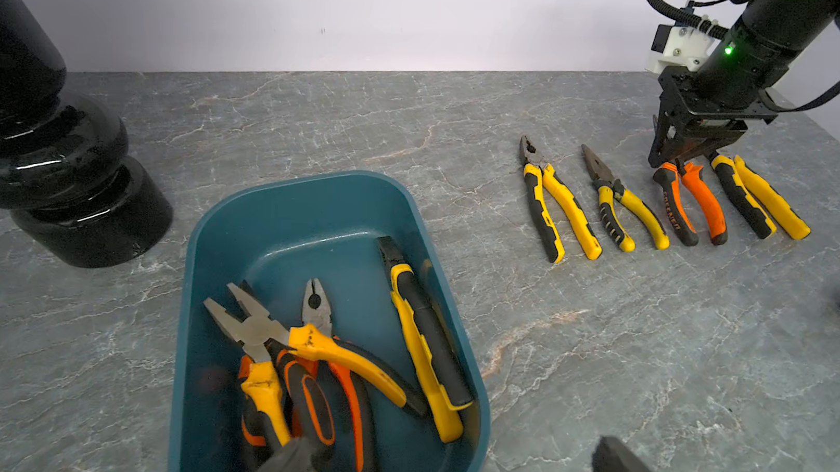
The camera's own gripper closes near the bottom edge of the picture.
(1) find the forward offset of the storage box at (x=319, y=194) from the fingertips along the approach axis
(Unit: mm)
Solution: 233 mm.
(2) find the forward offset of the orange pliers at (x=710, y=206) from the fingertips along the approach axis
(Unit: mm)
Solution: 308 mm.
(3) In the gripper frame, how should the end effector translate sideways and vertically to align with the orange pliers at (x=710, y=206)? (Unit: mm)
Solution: It's 292 mm to the right and 38 mm down.
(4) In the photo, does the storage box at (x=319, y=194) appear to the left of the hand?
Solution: yes
